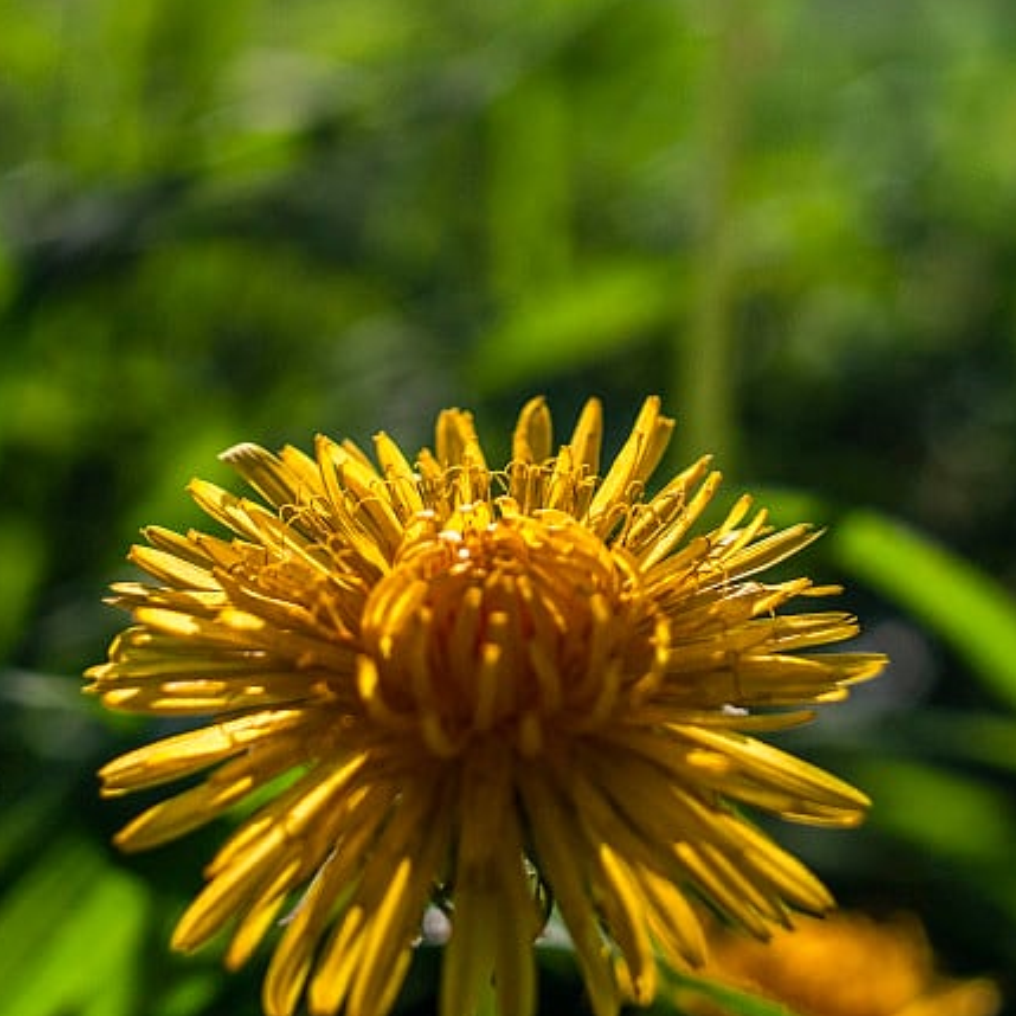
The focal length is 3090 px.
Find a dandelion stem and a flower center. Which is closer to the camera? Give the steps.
Dandelion stem: pixel (725, 105), depth ~ 26.3 cm
Flower center: pixel (508, 631), depth ~ 14.1 cm
Depths: 14.1 < 26.3
Answer: flower center
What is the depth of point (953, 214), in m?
0.345
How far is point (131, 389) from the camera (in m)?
0.278
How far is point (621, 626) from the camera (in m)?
0.144
